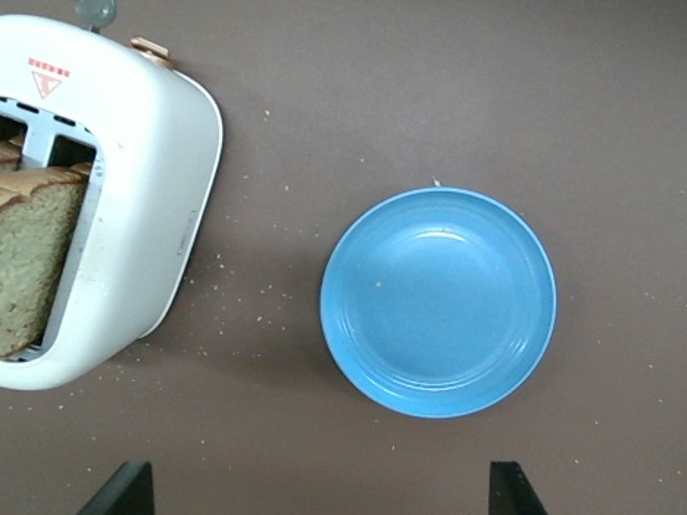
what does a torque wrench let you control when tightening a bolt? how much turning force is applied
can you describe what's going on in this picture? a white toaster with bread in its slots sits at the left of a brown surface, with an empty blue dish to its right. small crumbs are scattered over the surface, and dark gripper tips poke in at the bottom.
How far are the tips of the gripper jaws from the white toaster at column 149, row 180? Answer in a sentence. The distance from the fingertips to the white toaster at column 149, row 180 is 9.3 inches.
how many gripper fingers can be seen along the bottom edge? there are two gripper fingers showing at the bottom.
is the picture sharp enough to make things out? yes, it's a bit grainy but the main objects are easy to make out.
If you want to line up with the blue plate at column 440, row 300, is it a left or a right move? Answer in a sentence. Compared with the jaws, the blue plate at column 440, row 300 is off to the right.
